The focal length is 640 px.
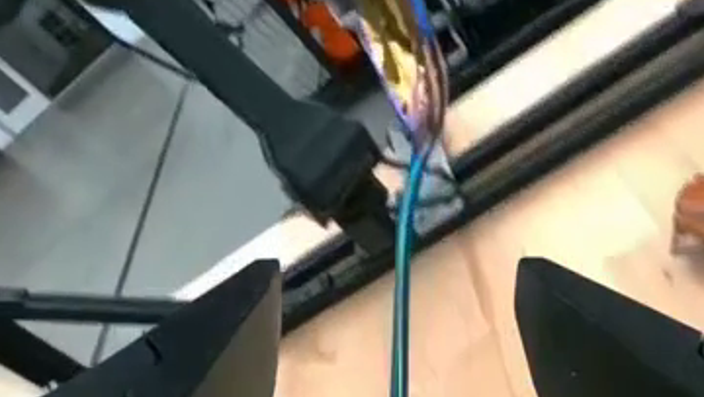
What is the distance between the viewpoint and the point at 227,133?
343.5cm

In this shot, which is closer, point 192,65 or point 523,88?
point 192,65

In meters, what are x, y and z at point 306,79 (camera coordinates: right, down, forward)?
(-0.215, -0.553, 2.895)

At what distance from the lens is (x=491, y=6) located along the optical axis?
2130 mm

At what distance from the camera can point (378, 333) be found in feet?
1.817

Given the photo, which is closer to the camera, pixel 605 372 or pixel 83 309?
pixel 605 372

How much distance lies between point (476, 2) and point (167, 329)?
2.177m

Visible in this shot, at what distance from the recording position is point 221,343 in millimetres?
73

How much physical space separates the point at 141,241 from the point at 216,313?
3.311m

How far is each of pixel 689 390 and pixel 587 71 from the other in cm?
55.4

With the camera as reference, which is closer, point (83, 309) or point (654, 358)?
point (654, 358)

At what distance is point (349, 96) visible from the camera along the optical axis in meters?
2.775

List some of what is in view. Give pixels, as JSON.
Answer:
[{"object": "handle", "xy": [403, 306]}]

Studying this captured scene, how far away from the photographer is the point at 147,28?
49.1cm

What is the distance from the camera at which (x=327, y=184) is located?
0.525 metres

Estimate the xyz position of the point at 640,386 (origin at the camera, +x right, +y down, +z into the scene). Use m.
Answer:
(0.032, 0.021, 0.072)

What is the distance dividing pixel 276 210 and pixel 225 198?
18.80 inches

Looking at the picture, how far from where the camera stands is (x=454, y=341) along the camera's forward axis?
49.4 centimetres
